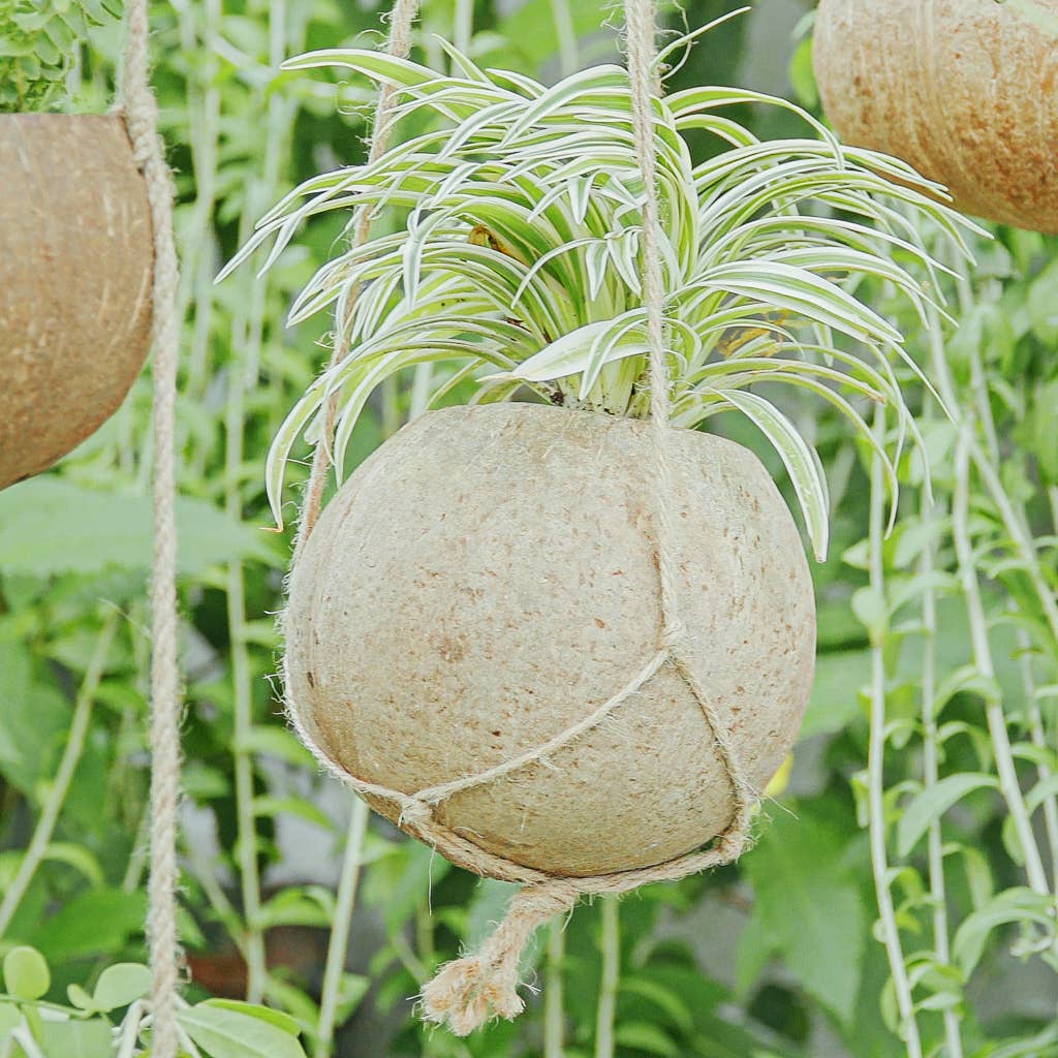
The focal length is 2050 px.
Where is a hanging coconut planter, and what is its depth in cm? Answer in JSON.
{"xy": [570, 477], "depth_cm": 48.1}
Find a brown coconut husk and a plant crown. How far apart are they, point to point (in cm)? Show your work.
Brown coconut husk: pixel (553, 632), depth: about 46.9 cm
Plant crown: pixel (571, 260), depth: about 51.1 cm
Difference across the image: about 9.1 cm
Depth difference = 51.1 - 46.9 = 4.2 cm
Distance = sqrt(difference across the image^2 + depth difference^2) = sqrt(9.1^2 + 4.2^2) = 10.0 cm
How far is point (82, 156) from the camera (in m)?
0.446
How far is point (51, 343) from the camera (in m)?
0.445
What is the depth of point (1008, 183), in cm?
58.6
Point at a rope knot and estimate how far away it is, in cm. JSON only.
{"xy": [494, 964], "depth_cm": 49.1}
